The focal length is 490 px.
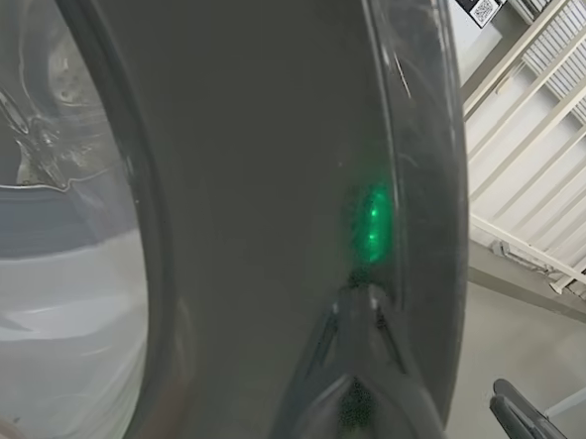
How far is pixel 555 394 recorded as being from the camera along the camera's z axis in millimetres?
1596

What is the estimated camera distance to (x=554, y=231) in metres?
1.941

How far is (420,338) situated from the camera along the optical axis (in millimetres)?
106

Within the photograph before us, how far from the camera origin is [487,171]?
5.347ft

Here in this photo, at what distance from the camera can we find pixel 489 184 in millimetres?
1652

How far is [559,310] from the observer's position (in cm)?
222.3

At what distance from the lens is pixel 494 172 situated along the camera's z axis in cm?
163.3

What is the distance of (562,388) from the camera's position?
5.467 ft

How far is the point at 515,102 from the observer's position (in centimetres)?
144.2
